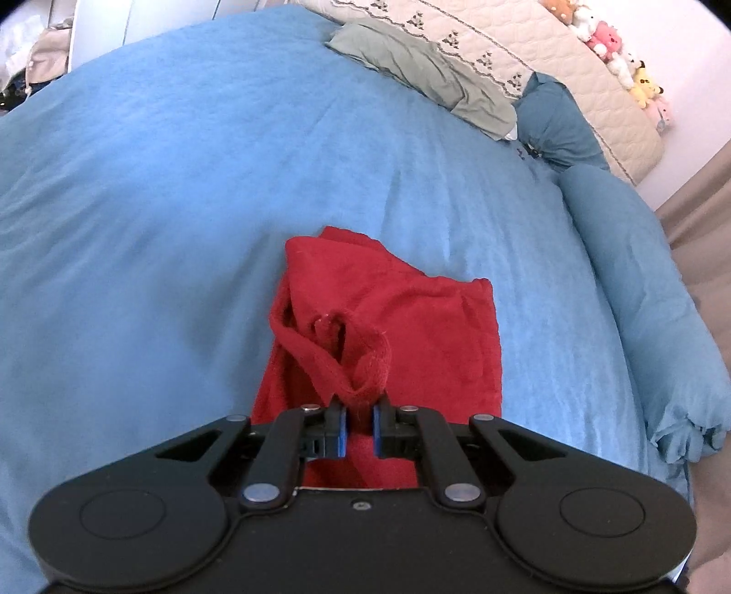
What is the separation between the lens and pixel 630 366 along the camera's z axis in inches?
21.89

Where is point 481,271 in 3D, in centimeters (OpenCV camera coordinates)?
(17.0, -7.1, 46.1)

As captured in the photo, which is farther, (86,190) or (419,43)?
(419,43)

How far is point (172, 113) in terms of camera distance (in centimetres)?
33.0

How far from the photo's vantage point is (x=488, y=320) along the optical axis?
34.6 centimetres

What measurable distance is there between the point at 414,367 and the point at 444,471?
8.50 inches

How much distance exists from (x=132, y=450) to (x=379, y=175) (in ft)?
1.480

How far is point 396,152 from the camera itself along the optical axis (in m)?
0.531

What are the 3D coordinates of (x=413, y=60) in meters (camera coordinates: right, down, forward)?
(0.152, -0.774, 0.784)

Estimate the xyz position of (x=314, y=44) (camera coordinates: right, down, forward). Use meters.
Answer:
(-0.133, -0.759, 0.700)

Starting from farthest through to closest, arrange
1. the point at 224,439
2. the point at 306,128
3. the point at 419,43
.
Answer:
the point at 419,43 > the point at 306,128 > the point at 224,439

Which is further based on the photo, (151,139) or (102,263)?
(151,139)

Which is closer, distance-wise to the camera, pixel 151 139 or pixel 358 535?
pixel 358 535

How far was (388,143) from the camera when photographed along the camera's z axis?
53.7 centimetres

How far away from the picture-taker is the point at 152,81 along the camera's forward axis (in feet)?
1.107

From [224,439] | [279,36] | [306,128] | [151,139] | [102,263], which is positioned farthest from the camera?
[279,36]

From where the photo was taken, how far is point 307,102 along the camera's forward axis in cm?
49.2

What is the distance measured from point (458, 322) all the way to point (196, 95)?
1.542 ft

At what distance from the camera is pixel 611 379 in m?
0.502

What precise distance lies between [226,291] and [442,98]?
0.934 meters

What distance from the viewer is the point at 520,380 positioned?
0.379m

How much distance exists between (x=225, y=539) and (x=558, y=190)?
1202 mm

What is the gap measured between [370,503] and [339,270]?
25.4cm
